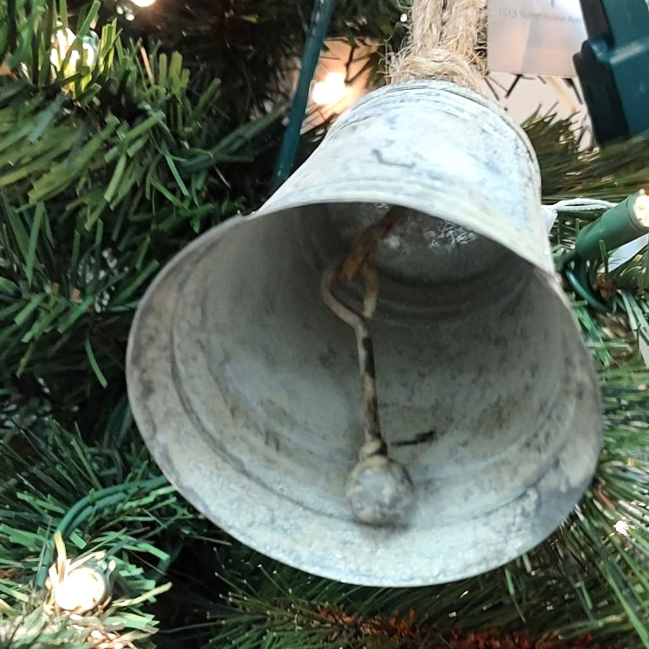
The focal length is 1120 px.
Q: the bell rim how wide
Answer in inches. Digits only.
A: 2.9
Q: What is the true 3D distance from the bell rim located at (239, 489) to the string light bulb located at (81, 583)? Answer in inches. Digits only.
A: 1.3
